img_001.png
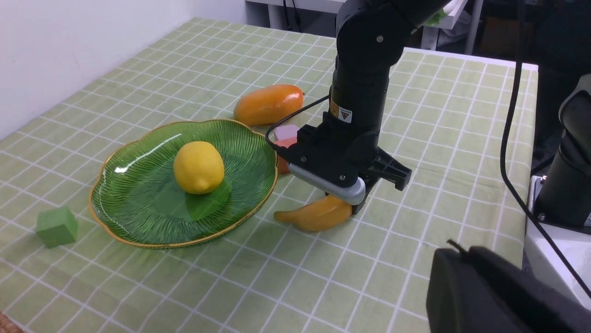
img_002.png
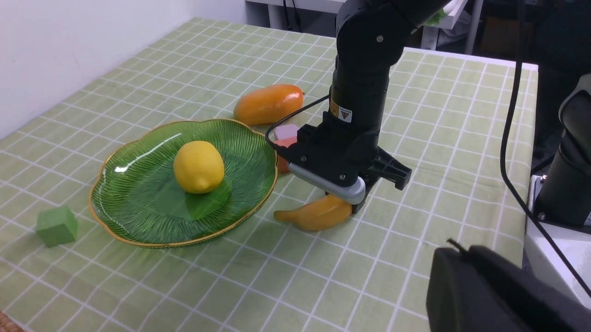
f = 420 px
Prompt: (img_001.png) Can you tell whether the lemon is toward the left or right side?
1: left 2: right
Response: 1

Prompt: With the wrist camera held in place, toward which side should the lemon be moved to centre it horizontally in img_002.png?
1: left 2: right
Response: 2

